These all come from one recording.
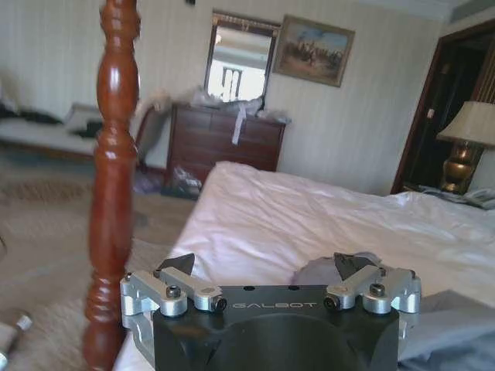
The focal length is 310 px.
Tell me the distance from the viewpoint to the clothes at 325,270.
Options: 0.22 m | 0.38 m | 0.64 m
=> 0.64 m
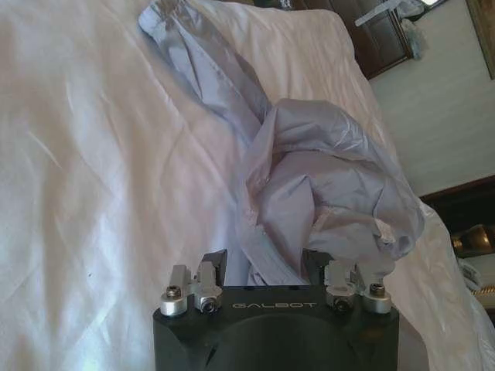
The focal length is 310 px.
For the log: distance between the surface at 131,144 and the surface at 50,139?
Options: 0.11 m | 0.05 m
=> 0.05 m
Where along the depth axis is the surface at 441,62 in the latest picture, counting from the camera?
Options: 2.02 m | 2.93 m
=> 2.93 m
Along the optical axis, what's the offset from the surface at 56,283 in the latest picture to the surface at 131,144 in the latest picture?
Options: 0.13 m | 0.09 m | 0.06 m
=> 0.06 m
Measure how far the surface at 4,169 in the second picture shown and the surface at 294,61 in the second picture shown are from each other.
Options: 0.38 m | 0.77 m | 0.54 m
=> 0.54 m
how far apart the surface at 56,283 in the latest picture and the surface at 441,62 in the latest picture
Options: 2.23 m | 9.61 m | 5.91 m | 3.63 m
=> 3.63 m
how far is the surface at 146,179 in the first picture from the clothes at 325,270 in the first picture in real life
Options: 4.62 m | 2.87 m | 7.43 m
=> 2.87 m
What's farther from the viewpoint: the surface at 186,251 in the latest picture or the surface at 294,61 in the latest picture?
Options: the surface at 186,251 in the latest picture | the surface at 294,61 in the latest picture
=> the surface at 294,61 in the latest picture
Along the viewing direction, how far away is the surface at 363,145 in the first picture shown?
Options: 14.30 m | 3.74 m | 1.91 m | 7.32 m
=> 3.74 m
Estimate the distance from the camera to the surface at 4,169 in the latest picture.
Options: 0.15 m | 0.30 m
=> 0.15 m
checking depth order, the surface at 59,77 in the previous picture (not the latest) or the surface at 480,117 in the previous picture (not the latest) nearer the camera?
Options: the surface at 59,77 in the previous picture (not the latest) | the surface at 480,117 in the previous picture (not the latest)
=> the surface at 480,117 in the previous picture (not the latest)
